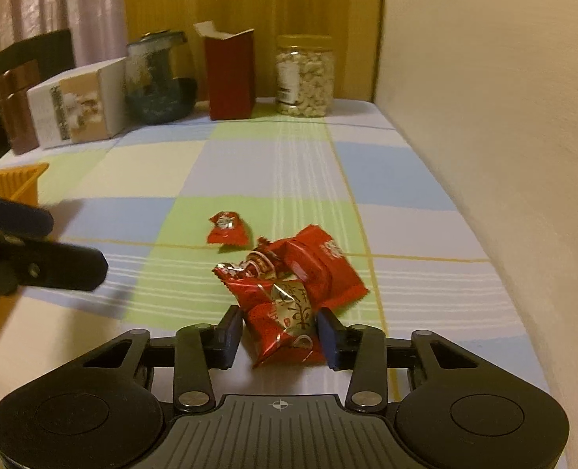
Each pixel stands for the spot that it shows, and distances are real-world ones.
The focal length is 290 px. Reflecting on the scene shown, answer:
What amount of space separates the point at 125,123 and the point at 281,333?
0.52m

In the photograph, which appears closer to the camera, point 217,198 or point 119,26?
point 217,198

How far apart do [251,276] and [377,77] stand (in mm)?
530

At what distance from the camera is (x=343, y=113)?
48.6 cm

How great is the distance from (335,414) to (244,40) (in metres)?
0.46

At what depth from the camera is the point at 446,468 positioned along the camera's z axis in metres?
0.03

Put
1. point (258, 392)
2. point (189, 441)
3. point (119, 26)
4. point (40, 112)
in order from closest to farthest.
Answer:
point (189, 441) < point (258, 392) < point (40, 112) < point (119, 26)

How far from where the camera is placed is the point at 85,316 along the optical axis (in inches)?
6.77

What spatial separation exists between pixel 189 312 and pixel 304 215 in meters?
0.13

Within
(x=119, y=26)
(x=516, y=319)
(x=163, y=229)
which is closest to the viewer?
(x=516, y=319)

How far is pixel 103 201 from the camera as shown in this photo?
283 mm

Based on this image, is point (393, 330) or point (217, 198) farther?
point (217, 198)

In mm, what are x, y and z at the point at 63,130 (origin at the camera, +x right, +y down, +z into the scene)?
(-415, -198, 403)

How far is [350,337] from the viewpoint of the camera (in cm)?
9.8

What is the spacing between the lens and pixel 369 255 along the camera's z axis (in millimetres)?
227

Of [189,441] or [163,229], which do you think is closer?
[189,441]

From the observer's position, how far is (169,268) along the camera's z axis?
0.697 ft

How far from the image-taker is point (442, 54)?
280mm

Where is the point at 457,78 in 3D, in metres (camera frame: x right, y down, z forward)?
(0.191, -0.177, 0.258)

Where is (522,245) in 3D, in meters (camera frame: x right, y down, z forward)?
(0.190, 0.007, 0.184)

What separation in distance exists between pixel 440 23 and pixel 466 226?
0.843 feet

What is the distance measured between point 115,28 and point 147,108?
119.3cm

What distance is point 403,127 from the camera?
1.407ft
